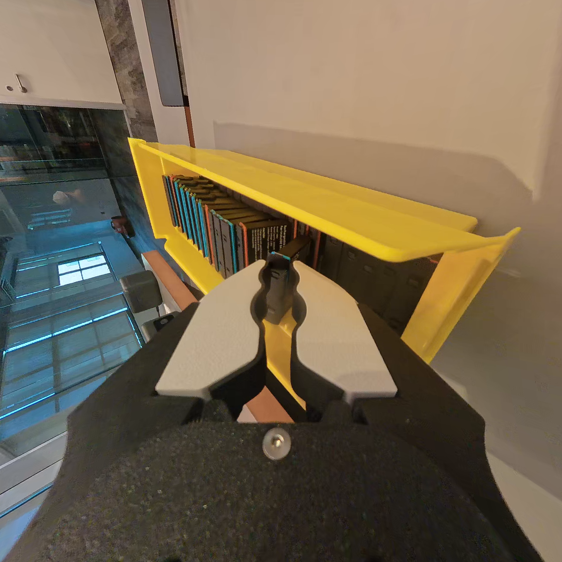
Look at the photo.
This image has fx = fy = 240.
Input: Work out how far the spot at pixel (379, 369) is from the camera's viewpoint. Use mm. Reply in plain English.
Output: 69 mm or so.
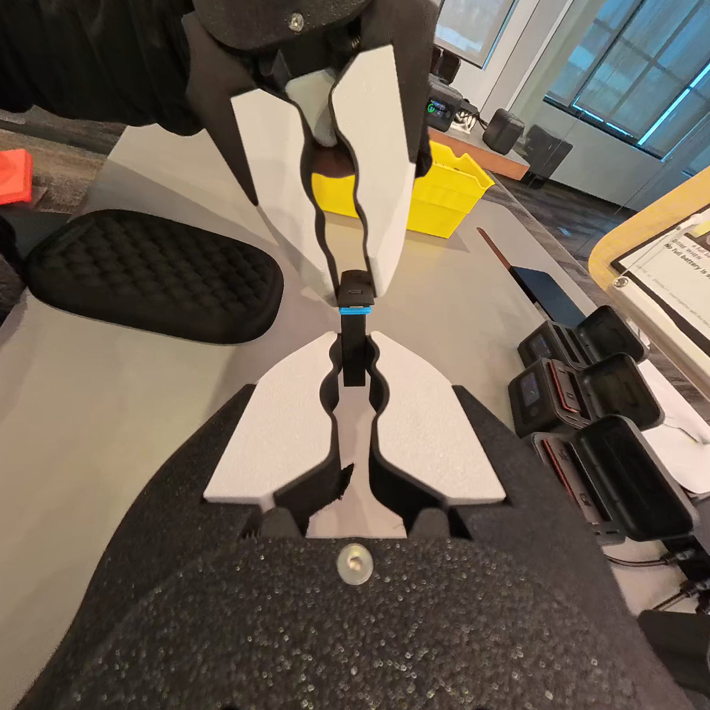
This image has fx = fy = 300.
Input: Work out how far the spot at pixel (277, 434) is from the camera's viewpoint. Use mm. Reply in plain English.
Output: 78 mm or so.
